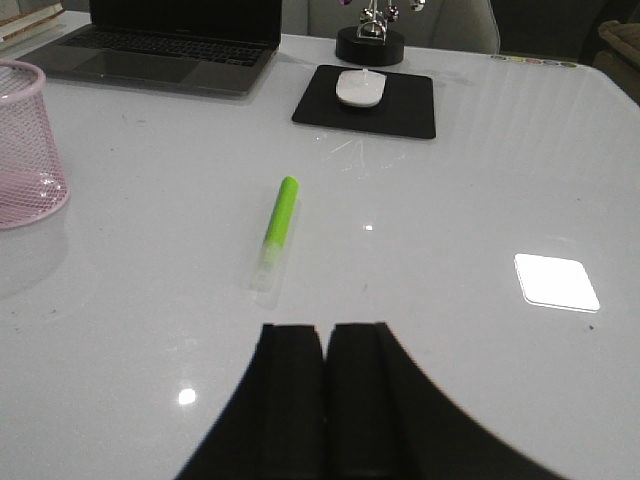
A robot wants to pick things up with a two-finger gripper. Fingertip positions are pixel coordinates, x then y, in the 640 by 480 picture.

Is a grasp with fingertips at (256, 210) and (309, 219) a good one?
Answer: Yes

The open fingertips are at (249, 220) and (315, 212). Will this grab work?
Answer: Yes

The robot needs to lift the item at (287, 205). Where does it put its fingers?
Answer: [[260, 214], [304, 219]]

